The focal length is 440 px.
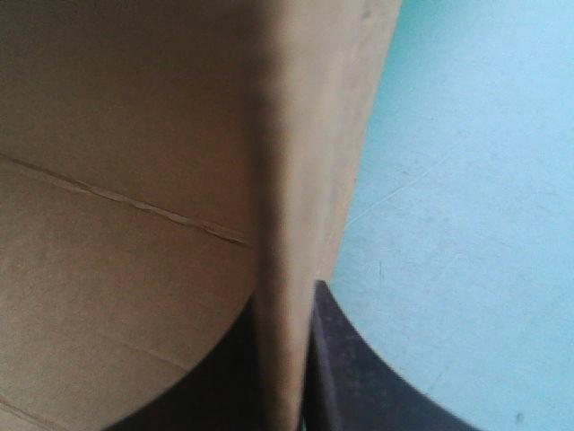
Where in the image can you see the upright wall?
[287, 180]

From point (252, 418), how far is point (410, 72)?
0.24 m

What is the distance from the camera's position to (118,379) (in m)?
0.18

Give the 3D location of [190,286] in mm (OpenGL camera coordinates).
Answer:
(-42, -40, -193)

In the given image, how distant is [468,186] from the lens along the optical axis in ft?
0.75

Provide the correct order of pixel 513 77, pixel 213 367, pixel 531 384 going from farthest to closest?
pixel 513 77 → pixel 531 384 → pixel 213 367

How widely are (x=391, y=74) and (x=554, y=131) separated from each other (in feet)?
0.30

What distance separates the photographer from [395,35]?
0.907ft

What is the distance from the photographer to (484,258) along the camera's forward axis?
0.21 m

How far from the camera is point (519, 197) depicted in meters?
0.22

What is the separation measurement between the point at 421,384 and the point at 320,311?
0.366 feet

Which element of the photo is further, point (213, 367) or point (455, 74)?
point (455, 74)

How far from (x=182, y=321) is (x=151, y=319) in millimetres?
13

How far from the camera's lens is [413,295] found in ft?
0.66

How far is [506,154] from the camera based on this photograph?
9.28 inches

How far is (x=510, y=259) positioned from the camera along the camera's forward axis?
209mm

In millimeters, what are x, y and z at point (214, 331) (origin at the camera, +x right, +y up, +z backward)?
(-30, -57, -184)
